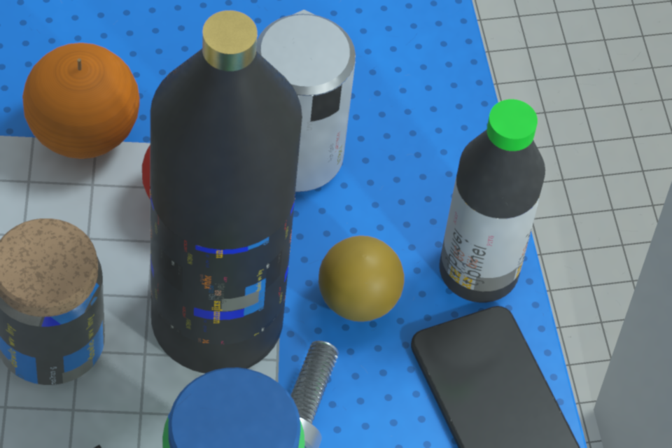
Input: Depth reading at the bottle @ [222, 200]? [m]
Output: 1.32 metres
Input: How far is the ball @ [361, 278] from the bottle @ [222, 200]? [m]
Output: 0.19 metres
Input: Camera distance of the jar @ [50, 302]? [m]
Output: 1.40 metres
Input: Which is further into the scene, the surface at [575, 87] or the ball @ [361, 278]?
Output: The surface at [575, 87]
